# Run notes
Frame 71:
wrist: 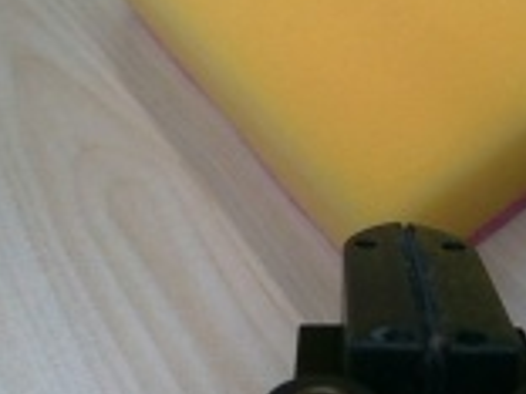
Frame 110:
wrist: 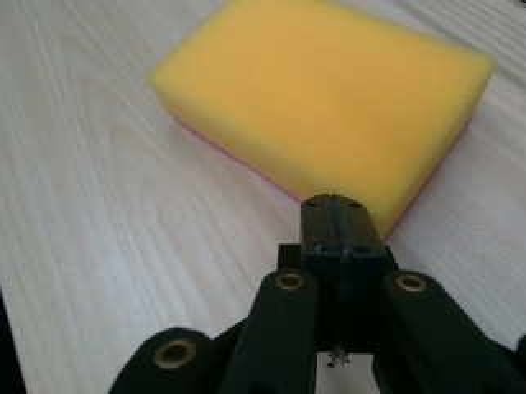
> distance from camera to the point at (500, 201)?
119 mm
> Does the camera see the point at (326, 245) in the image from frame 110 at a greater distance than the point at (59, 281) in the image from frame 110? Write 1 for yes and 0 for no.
0
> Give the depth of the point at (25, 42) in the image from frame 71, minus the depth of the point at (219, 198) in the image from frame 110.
53 mm
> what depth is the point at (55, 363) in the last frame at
136 mm
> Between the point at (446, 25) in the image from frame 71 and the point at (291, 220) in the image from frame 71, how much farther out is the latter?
23 mm
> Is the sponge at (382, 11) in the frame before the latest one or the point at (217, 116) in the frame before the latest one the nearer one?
the sponge at (382, 11) in the frame before the latest one
